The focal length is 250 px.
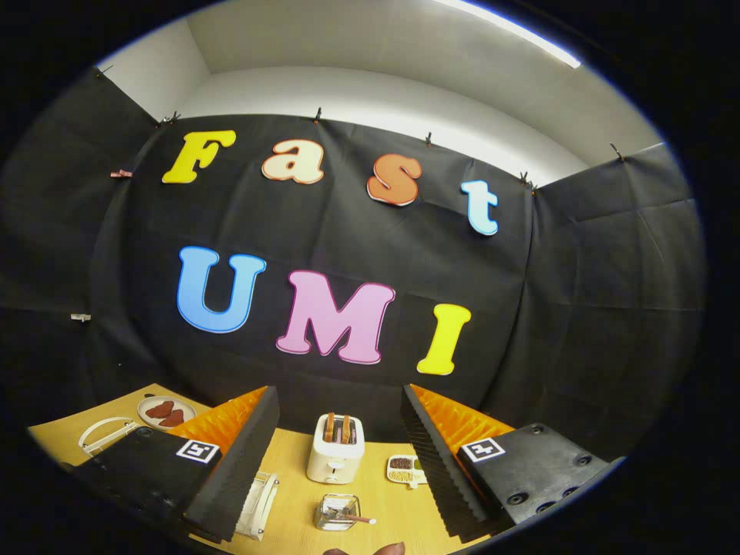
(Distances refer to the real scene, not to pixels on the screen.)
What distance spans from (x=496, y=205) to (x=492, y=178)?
17.5cm

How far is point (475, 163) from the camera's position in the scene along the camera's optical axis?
3.382 ft

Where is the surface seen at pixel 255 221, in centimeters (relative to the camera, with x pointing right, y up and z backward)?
(-38.5, 22.4, -78.0)

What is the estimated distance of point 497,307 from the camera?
93.7cm

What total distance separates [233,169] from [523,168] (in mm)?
1532

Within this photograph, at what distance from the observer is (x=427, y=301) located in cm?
86.9

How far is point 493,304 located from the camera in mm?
934

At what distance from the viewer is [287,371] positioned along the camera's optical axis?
72.8 cm

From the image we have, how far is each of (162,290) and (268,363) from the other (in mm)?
496

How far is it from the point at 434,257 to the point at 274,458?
909mm

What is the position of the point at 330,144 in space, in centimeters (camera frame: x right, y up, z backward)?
(-14.5, 61.9, -88.1)

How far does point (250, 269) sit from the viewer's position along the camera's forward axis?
0.751m

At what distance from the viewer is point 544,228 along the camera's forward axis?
987 mm

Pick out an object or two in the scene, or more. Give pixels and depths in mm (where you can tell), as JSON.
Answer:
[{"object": "white wire dish rack", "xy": [257, 505]}, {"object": "clear spoon basket", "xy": [337, 512]}, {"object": "wooden table", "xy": [292, 470], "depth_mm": 442}]

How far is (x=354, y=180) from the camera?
876mm

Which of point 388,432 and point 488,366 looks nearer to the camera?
point 388,432

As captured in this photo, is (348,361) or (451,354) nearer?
(348,361)
